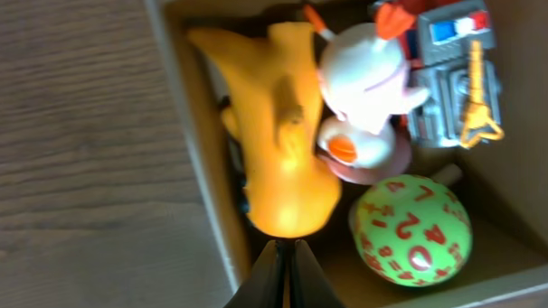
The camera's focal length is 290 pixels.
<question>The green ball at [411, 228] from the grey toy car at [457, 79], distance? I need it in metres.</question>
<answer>about 0.086 metres</answer>
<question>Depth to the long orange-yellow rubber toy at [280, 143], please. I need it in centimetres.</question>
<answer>about 16.5 centimetres</answer>
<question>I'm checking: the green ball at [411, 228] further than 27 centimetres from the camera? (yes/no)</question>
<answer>no</answer>
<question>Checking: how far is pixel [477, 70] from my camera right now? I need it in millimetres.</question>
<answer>about 151 millimetres</answer>
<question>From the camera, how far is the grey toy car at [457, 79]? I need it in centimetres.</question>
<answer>about 15.7 centimetres</answer>
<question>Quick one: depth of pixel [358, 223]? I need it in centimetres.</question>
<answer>about 18.0 centimetres</answer>
